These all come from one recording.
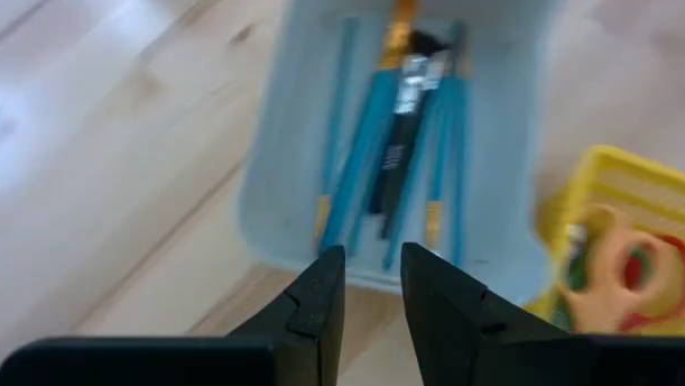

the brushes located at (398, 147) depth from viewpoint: 9 inches
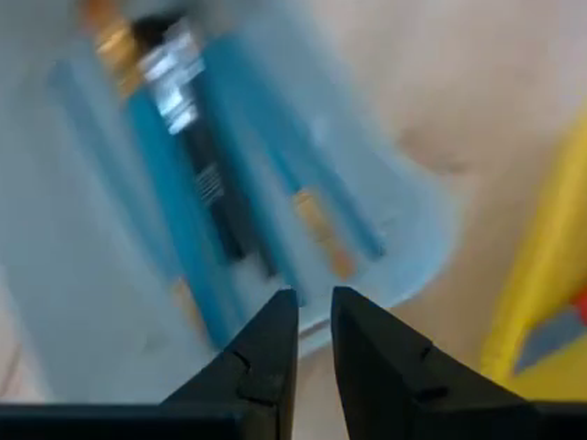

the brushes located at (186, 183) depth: 8 inches
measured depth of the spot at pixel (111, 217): 8 inches
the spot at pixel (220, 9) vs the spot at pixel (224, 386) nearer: The spot at pixel (224, 386)
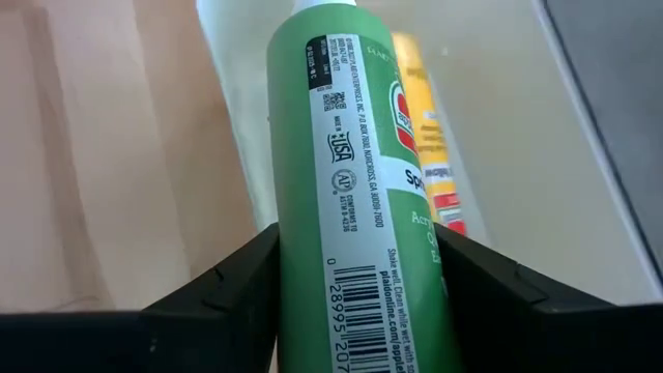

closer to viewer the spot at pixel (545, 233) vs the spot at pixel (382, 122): The spot at pixel (382, 122)
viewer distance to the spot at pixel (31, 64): 7 inches
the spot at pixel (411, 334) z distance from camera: 3 inches
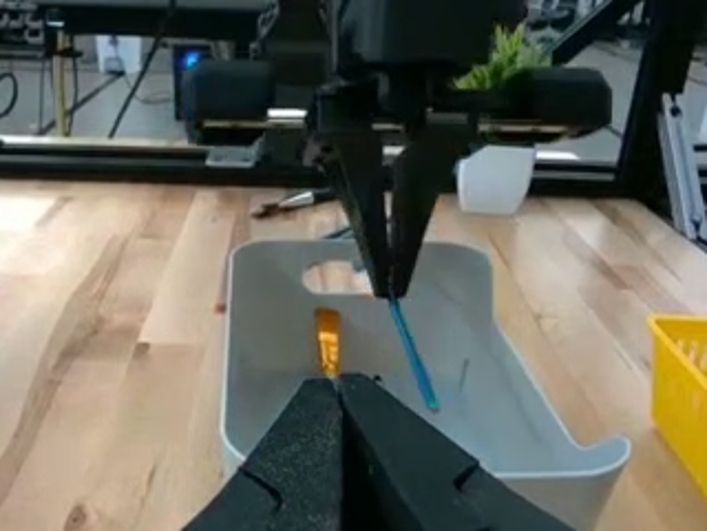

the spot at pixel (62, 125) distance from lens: 54 inches
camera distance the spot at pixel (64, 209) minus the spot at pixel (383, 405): 21 inches
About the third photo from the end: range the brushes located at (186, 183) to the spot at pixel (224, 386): 6 inches
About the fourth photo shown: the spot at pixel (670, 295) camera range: 22 inches
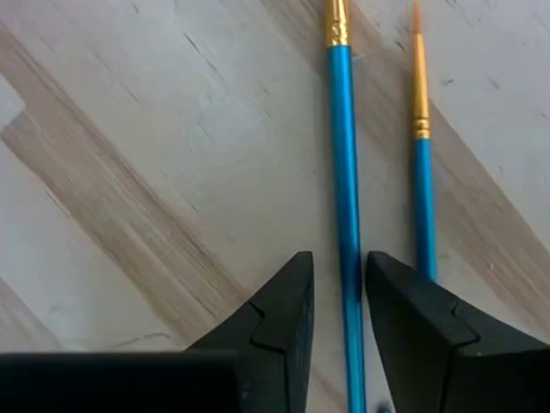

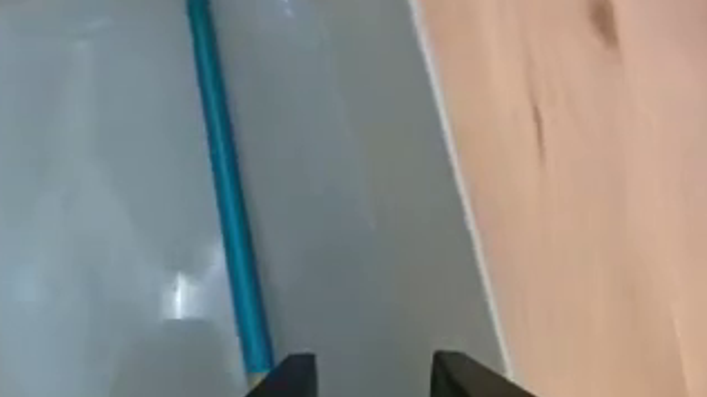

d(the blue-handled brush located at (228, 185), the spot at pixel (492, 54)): 4 inches
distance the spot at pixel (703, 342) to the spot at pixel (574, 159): 3 inches
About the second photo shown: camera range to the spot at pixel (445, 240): 8 inches
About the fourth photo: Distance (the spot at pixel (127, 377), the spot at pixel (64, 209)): 11 inches
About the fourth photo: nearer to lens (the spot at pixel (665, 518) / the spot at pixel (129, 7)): The spot at pixel (665, 518)
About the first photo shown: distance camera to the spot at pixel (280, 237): 9 inches
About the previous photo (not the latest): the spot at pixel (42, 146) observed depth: 5 inches
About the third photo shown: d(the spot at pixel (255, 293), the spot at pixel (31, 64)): 8 inches
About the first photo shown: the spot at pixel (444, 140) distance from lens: 9 inches
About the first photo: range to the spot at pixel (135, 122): 10 inches
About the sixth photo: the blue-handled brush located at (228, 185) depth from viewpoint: 9 inches
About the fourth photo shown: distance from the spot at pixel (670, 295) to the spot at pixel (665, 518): 10 inches
